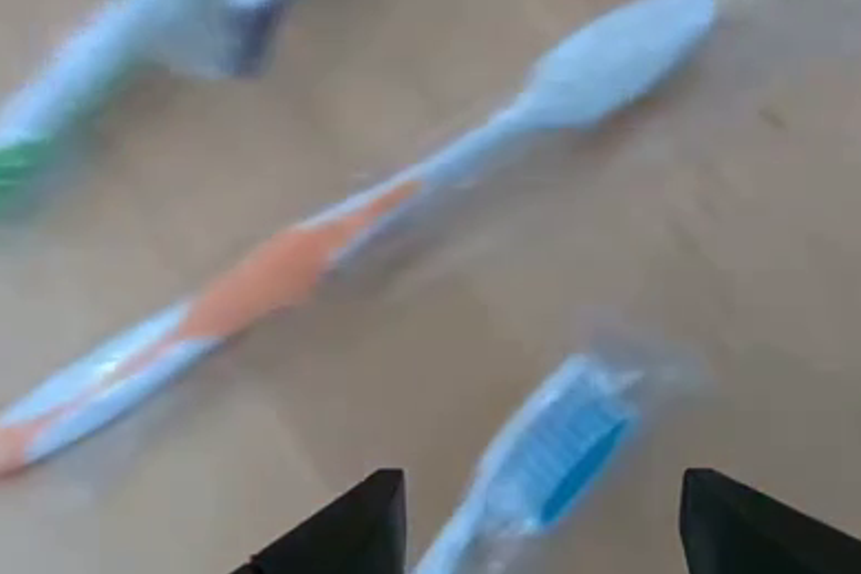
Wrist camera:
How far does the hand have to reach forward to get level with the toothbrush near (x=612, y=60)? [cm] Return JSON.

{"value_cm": 3.0}

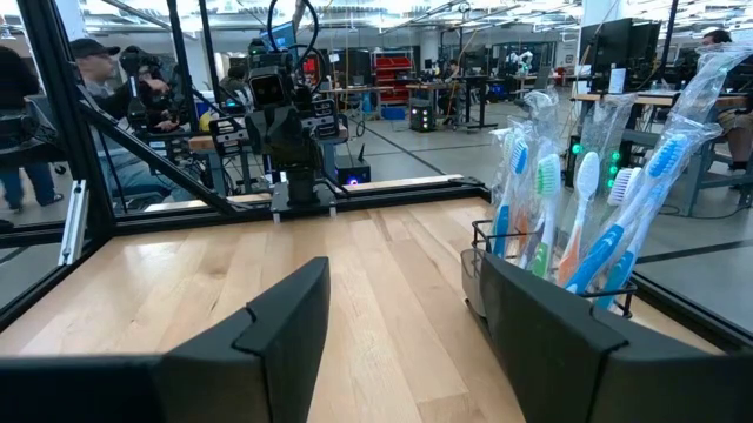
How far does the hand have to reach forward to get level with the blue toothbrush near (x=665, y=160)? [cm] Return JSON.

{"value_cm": 13.8}

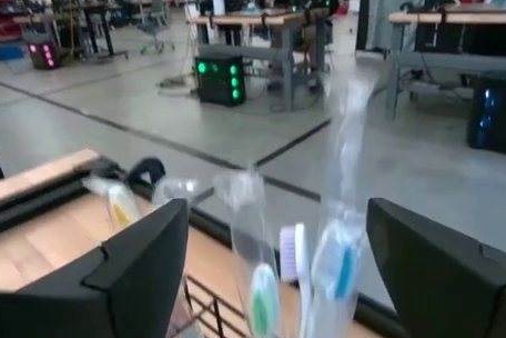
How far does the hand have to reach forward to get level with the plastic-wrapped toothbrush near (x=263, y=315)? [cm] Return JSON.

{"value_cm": 2.9}

